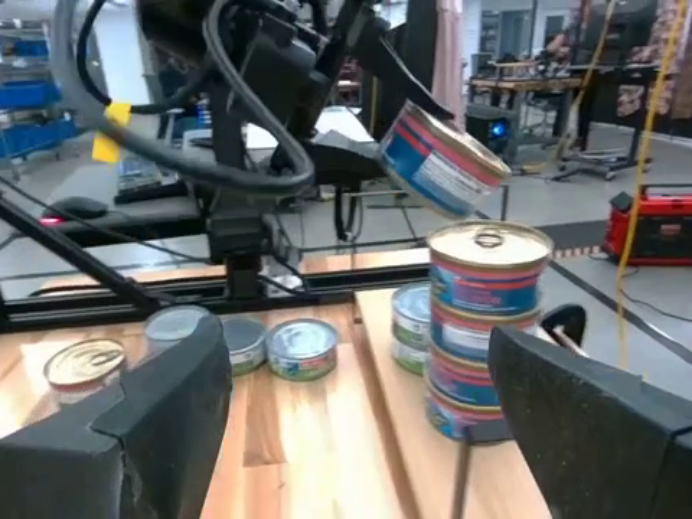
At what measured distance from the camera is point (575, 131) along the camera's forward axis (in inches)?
191.24

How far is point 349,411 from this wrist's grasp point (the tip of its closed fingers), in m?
0.407

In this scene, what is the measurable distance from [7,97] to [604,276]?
217.68 inches

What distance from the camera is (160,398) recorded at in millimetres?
67

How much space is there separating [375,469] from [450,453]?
0.078 metres

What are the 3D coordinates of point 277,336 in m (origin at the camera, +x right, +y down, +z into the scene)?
(-0.084, 0.094, 0.570)

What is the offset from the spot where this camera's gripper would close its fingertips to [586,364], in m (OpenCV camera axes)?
(0.038, 0.000, -0.025)

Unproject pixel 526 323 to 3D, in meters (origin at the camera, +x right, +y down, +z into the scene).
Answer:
(0.125, 0.045, 0.331)

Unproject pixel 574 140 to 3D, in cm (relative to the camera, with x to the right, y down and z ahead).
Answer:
(233.9, -122.2, 489.6)

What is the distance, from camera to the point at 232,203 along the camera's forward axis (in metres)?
0.634

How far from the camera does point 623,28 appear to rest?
373.3 cm

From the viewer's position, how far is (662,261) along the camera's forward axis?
268.2cm

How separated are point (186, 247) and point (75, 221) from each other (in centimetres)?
21.4

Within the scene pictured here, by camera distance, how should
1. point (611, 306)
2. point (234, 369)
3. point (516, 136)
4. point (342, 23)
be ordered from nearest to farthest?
point (342, 23)
point (234, 369)
point (611, 306)
point (516, 136)

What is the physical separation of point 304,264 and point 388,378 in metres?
0.361

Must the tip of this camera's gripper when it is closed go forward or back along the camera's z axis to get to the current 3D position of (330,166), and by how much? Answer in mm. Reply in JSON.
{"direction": "forward", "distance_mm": 211}

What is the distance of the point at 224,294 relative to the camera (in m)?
0.715

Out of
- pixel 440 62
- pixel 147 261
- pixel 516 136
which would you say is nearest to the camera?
pixel 147 261

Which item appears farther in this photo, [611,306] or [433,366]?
[611,306]

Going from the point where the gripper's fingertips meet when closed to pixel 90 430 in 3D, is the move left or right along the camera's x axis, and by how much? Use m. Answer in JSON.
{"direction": "left", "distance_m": 0.037}

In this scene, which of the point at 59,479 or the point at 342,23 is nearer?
the point at 59,479

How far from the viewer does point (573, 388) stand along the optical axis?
0.079 metres

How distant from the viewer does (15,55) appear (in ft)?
15.101

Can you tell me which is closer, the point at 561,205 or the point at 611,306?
the point at 611,306

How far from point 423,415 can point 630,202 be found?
270.8cm

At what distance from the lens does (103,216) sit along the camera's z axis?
3.007 ft

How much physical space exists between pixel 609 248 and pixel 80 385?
2.943 meters
